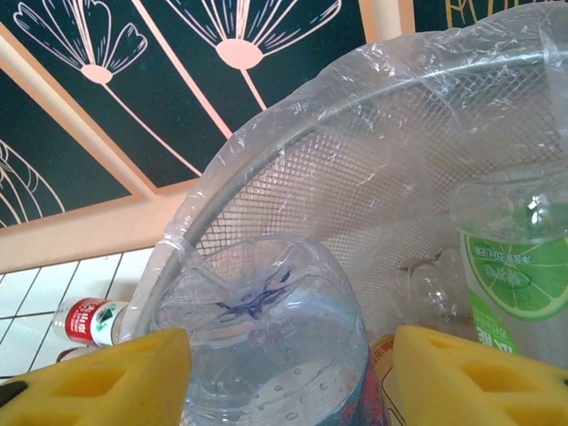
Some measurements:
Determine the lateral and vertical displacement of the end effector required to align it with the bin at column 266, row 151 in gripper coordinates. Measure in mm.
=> Left 10 mm, up 26 mm.
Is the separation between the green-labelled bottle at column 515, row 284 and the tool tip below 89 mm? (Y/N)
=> N.
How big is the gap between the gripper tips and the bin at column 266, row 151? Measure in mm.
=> 98 mm.
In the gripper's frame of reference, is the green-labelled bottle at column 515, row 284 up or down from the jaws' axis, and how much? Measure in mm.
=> Down 31 mm.
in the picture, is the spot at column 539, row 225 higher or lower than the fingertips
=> Higher.
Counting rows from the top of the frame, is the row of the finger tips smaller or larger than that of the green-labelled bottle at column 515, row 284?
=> Larger.
